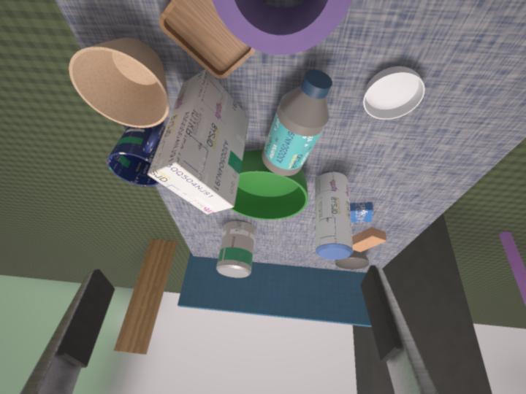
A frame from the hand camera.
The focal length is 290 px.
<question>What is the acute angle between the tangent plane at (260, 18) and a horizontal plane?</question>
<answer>~90°</answer>
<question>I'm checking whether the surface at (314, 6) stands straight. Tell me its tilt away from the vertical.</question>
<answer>~0°</answer>
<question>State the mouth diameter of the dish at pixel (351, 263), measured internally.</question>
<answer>~8 centimeters</answer>
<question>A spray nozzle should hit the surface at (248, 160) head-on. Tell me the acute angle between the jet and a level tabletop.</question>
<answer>~8°</answer>
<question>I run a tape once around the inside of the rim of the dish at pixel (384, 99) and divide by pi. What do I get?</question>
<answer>~6 centimeters</answer>
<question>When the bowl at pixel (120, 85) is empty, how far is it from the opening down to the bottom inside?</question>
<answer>~5 centimeters</answer>
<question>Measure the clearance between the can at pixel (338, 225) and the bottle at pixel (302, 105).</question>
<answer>~7 centimeters</answer>
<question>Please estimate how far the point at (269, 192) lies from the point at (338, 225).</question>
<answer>~16 centimeters</answer>
